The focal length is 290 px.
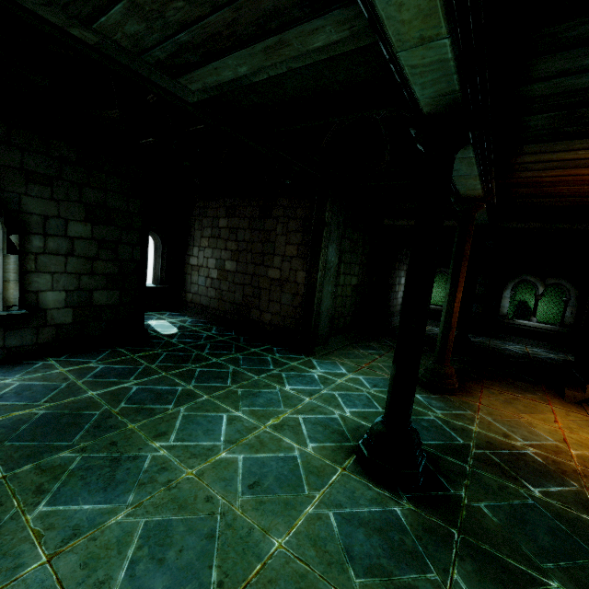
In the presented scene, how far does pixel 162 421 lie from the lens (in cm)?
410

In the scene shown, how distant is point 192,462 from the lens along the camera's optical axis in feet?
11.1

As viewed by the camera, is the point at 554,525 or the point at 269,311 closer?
the point at 554,525

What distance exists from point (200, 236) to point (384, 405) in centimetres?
852

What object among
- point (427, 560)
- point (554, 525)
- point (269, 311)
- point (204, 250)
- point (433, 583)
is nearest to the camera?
point (433, 583)

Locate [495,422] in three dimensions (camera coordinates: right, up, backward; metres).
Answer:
(3.55, -2.27, -5.20)

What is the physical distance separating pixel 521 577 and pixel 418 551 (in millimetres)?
836

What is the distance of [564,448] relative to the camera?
461cm

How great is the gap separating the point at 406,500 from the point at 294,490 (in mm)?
1226

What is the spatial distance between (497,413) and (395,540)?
410 centimetres

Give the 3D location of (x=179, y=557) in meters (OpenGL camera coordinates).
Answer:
(-0.92, -2.08, -2.34)

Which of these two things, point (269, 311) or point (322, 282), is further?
point (269, 311)

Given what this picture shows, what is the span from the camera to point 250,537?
2.56 m

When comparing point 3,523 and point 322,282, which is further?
point 322,282

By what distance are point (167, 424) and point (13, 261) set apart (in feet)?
13.9

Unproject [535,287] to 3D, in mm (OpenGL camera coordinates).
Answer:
(10170, 292, -12445)

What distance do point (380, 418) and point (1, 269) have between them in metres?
6.66

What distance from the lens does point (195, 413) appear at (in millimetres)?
4398

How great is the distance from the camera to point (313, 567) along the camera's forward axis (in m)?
2.38

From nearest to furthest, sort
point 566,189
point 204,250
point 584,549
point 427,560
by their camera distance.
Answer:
point 427,560 < point 584,549 < point 566,189 < point 204,250

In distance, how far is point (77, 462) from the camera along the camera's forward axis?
319 cm

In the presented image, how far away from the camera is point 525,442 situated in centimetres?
467

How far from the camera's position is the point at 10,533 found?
7.78 ft
